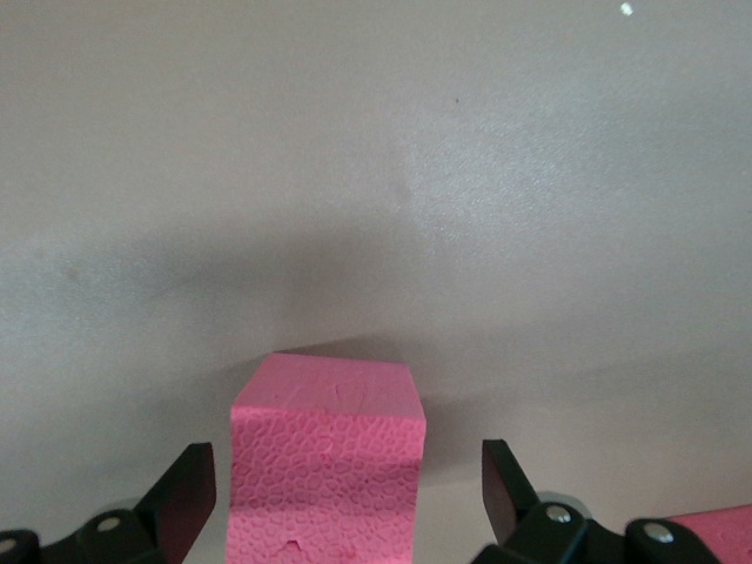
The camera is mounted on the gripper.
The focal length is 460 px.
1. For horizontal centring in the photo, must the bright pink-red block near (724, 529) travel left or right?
Left.
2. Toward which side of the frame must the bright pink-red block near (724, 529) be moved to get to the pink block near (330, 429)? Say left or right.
Left.
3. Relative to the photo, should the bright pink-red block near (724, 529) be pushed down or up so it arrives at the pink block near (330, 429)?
Up.
